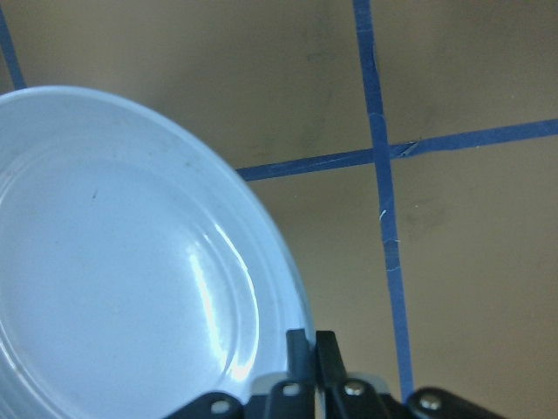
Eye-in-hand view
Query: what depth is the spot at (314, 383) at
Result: 12.1cm.
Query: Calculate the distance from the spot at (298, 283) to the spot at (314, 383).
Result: 5.6cm.
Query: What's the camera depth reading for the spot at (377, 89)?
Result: 25.6cm.
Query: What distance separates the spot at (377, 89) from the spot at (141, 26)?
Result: 16.0cm.
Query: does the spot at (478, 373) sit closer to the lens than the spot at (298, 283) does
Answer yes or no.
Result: No.
